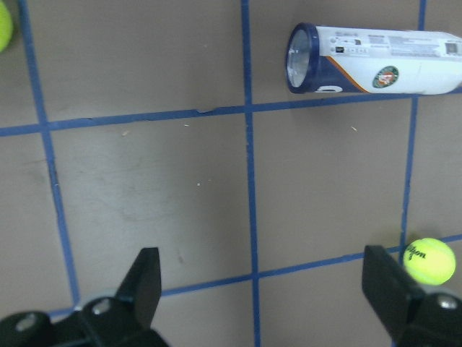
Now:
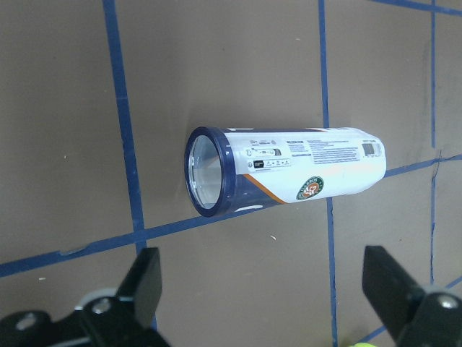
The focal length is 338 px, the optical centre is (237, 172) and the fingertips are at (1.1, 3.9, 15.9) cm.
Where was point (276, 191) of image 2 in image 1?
[353, 74]
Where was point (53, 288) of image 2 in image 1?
[192, 133]
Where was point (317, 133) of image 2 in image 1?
[401, 32]
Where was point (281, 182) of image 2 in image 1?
[358, 66]
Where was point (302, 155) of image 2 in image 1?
[380, 46]
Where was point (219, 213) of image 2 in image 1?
[305, 88]
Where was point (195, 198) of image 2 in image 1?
[290, 81]
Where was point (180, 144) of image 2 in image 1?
[284, 42]
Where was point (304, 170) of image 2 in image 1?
[381, 59]
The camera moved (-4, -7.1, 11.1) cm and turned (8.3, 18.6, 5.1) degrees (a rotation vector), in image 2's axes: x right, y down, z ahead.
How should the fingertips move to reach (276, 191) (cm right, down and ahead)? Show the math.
Same point in image 1: (353, 74)
Lens distortion: small
Corrected for the turn = (353, 74) rotated by (-8.3, -18.6, -5.1) degrees = (231, 125)
Disparity in y = 125 - 191 = -66 px
Pixels from centre = 125 - 172 = -47 px
Depth = (focal length × move down - pixels from centre × move ahead) / disparity = (338 × (-7.1) - (-47) × 11.1) / (-66) = (-2399.8 - (-521.7)) / (-66) = -1878.1 / (-66) = 28.5 cm
Right of the camera = (x - centre x) × depth / focal length = (276 - 237) × 28.5 / 338 = 3.3 cm
Down from the camera = (y - centre y) × depth / focal length = (191 - 172) × 28.5 / 338 = 1.6 cm
From the fingertips = (right, down, depth) - fingertips = (3.3, 1.6, 28.5) - (1.1, 3.9, 15.9) = (2.2, -2.3, 12.6) cm
Would the fingertips close on that exact spot? no
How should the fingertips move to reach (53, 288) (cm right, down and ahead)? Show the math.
Same point in image 1: (192, 133)
Lens distortion: small
Corrected for the turn = (192, 133) rotated by (-8.3, -18.6, -5.1) degrees = (70, 191)
Disparity in y = 191 - 288 = -97 px
Pixels from centre = 191 - 172 = 19 px
Depth = (focal length × move down - pixels from centre × move ahead) / disparity = (338 × (-7.1) - 19 × 11.1) / (-97) = (-2399.8 - 210.9) / (-97) = -2610.7 / (-97) = 26.9 cm
Right of the camera = (x - centre x) × depth / focal length = (53 - 237) × 26.9 / 338 = -14.6 cm
Down from the camera = (y - centre y) × depth / focal length = (288 - 172) × 26.9 / 338 = 9.2 cm
From the fingertips = (right, down, depth) - fingertips = (-14.6, 9.2, 26.9) - (1.1, 3.9, 15.9) = (-15.7, 5.3, 11.0) cm
Would the fingertips close on that exact spot? no
